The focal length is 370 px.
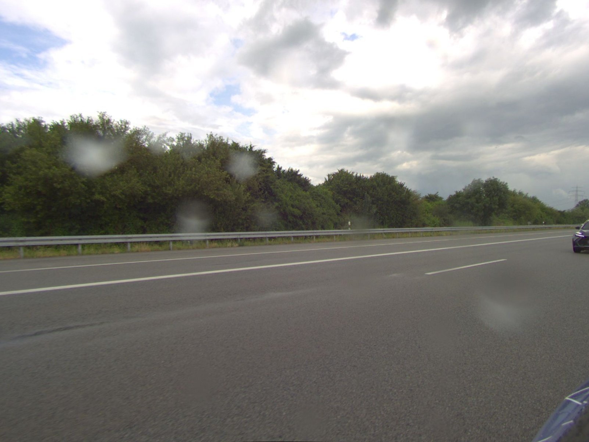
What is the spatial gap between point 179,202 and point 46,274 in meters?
19.5

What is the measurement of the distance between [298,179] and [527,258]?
27.8 meters

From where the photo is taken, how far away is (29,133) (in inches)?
851

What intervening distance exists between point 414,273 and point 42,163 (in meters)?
20.4

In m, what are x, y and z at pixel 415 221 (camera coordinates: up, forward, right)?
(-0.04, 50.94, 16.66)

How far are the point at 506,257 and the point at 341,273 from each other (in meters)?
8.13

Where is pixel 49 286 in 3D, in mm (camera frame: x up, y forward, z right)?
(-1317, 7571, -5165)

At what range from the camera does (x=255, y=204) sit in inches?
1233

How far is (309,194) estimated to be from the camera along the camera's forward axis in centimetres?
3807

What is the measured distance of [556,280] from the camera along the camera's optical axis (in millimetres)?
9036

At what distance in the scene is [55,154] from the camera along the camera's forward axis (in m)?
21.5

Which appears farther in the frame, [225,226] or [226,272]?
[225,226]

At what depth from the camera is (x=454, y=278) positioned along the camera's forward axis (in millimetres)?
9189

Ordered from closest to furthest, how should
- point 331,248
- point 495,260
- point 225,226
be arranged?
point 495,260 → point 331,248 → point 225,226

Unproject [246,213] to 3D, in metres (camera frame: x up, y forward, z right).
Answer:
(0.58, 31.07, -4.09)

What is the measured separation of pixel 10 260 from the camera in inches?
486

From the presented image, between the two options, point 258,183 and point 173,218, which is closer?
point 173,218

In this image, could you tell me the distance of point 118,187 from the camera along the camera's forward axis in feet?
75.0

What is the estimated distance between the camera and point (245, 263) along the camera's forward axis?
37.8 feet

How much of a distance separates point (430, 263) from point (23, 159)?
22.5 meters

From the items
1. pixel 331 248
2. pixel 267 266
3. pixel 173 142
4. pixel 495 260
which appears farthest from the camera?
pixel 173 142

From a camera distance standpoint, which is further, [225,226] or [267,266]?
[225,226]

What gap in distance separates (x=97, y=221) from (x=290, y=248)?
1422 cm
